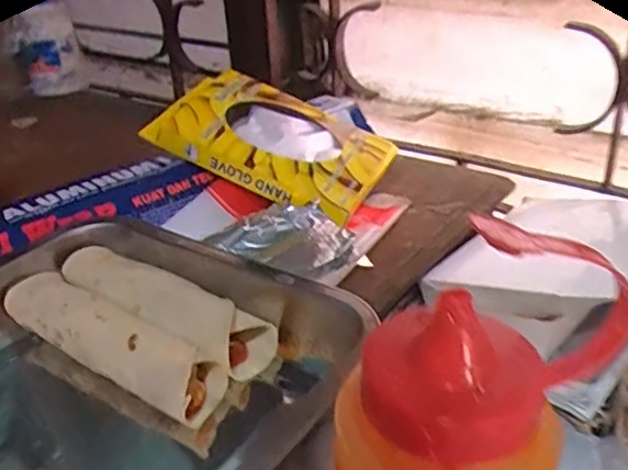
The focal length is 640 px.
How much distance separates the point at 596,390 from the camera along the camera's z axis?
0.428 meters

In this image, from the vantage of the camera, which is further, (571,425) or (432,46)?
(432,46)

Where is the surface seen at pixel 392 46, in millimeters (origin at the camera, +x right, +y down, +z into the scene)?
(87, -209, 712)

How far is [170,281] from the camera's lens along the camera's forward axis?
1.316ft

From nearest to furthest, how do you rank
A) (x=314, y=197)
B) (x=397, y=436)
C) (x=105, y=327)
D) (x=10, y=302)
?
(x=397, y=436)
(x=105, y=327)
(x=10, y=302)
(x=314, y=197)

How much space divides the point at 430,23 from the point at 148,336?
0.488m

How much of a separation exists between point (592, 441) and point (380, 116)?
0.433 m

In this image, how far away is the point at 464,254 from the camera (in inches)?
20.44

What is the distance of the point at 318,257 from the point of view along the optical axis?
17.79 inches

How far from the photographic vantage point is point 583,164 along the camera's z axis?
2.117 ft

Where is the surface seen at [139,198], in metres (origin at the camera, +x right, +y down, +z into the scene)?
(-0.135, -0.029, 0.497)

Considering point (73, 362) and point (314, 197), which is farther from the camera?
point (314, 197)

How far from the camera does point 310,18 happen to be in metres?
0.741

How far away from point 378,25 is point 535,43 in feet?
0.562

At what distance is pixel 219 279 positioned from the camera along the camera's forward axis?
0.402 m

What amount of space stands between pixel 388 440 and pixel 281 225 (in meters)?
0.298

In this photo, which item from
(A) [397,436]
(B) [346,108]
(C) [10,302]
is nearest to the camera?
(A) [397,436]

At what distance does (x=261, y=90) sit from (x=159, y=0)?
12.49 inches

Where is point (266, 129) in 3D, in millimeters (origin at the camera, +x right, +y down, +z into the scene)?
(-41, -90, 544)

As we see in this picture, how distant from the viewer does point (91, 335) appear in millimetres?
366

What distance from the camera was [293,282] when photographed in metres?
0.377

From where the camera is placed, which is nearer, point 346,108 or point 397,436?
point 397,436

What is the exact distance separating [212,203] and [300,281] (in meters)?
0.168
